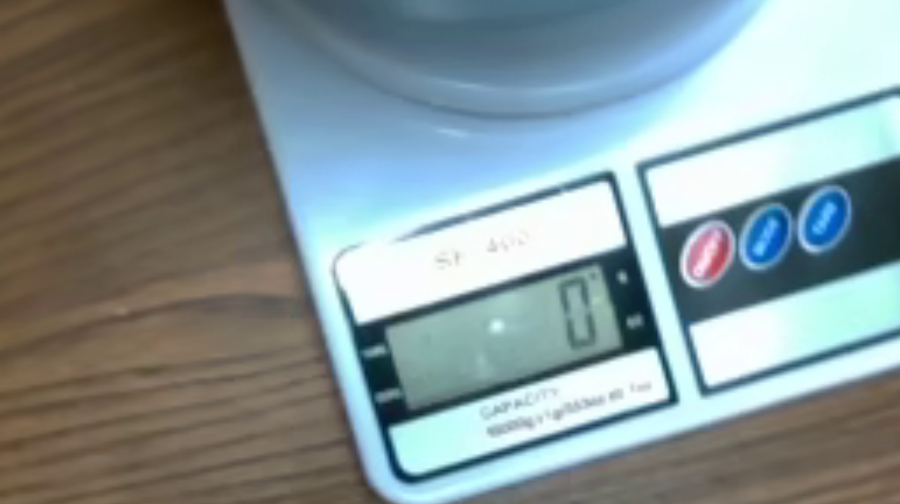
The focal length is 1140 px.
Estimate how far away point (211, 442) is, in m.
0.28
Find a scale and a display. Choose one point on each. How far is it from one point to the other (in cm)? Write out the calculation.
Scale: at (607, 271), depth: about 26.1 cm
Display: at (516, 334), depth: about 26.1 cm
Difference across the image: about 2.5 cm
Depth difference = 26.1 - 26.1 = 0.0 cm
Straight-line distance = sqrt(difference across the image^2 + depth difference^2) = sqrt(2.5^2 + 0.0^2) = 2.5 cm
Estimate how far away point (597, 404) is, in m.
0.26
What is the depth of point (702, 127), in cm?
26.1
